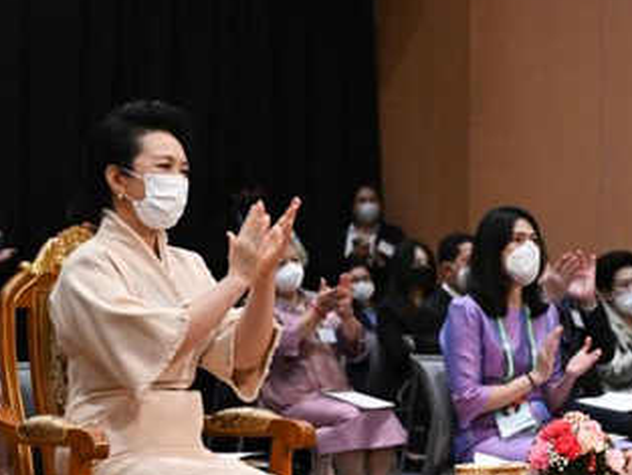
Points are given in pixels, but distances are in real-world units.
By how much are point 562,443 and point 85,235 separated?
1187mm

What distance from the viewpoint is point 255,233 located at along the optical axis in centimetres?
422

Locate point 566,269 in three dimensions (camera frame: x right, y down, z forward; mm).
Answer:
(694, 89, 6179)

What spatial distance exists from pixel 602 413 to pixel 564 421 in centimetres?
200

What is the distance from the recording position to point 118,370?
4.29 metres

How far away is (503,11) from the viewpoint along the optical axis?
458 inches

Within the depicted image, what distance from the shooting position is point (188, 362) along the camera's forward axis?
4432 millimetres

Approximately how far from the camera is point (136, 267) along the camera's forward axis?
443 centimetres

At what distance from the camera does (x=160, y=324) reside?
4273mm

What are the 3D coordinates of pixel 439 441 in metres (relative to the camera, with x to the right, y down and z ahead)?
(0.35, 0.58, 6.34)

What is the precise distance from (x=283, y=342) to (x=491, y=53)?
3512 mm

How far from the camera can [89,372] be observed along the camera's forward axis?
440 centimetres

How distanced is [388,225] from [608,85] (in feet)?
5.08

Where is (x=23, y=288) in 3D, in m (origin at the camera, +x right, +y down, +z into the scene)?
(-0.61, 0.11, 4.72)

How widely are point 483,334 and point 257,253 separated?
176cm

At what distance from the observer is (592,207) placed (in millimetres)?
11220

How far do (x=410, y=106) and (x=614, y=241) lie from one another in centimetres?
174

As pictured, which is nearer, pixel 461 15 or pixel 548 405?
pixel 548 405

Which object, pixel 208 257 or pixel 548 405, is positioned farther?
pixel 208 257

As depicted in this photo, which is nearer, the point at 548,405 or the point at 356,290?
the point at 548,405

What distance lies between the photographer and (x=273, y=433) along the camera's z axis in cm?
461
